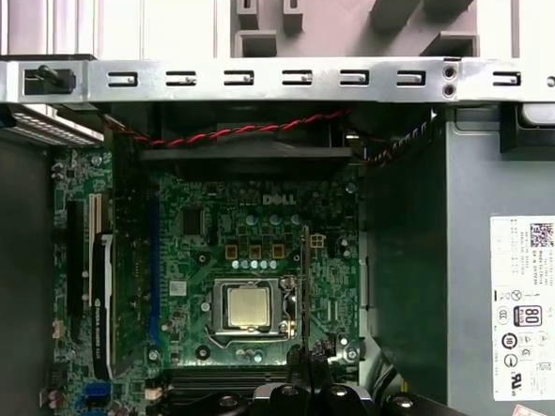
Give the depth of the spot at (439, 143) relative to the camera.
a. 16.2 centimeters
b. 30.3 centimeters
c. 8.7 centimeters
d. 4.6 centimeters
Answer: a. 16.2 centimeters
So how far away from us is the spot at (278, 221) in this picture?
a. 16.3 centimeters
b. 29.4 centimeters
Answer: b. 29.4 centimeters
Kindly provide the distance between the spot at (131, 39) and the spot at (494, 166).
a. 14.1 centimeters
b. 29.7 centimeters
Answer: b. 29.7 centimeters
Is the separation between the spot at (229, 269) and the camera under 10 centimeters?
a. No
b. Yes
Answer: a. No
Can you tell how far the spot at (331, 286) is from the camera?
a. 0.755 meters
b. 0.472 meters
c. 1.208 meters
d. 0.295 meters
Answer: d. 0.295 meters
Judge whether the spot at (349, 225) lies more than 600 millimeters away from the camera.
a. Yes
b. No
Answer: b. No
